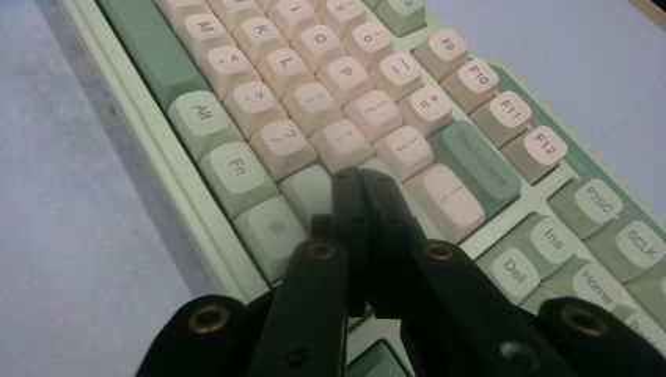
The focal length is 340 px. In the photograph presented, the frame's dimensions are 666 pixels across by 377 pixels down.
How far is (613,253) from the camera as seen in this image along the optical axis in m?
0.12

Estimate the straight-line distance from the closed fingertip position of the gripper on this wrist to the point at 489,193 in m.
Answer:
0.05

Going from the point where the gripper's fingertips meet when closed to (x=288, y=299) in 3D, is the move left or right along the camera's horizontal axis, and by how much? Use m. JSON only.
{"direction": "left", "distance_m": 0.017}

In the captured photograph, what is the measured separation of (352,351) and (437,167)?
0.219 ft

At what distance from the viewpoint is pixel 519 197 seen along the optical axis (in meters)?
0.13

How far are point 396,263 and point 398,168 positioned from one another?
51mm

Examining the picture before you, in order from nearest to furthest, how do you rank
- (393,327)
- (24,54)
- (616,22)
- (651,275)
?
(393,327) < (651,275) < (24,54) < (616,22)

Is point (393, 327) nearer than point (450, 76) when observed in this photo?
Yes

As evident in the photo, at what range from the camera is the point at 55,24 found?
0.15 meters

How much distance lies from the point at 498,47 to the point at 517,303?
17.4cm

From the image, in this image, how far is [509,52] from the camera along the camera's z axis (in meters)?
0.22

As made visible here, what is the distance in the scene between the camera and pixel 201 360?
2.01 inches

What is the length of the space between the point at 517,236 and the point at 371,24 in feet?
0.33

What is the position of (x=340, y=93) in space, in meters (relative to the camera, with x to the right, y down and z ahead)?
(0.003, -0.036, 0.130)

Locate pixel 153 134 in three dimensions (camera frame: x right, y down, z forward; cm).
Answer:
(-6.0, -1.8, 11.5)

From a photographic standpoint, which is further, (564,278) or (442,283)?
(564,278)

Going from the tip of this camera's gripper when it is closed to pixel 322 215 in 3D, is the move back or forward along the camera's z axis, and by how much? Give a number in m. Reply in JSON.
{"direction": "back", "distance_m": 0.025}

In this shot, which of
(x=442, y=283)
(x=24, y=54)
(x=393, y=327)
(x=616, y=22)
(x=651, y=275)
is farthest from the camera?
(x=616, y=22)

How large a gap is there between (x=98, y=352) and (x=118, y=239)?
3.5cm

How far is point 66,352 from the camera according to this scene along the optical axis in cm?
10.0

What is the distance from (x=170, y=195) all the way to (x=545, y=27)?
27.2 centimetres

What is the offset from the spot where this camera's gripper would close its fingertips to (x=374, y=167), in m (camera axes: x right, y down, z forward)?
(0.006, -0.014, 0.007)

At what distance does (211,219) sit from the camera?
105 mm

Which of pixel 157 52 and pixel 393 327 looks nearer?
pixel 393 327

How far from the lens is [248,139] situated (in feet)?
0.39

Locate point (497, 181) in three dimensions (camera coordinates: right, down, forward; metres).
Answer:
(0.058, -0.002, 0.120)

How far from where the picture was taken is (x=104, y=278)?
0.362ft
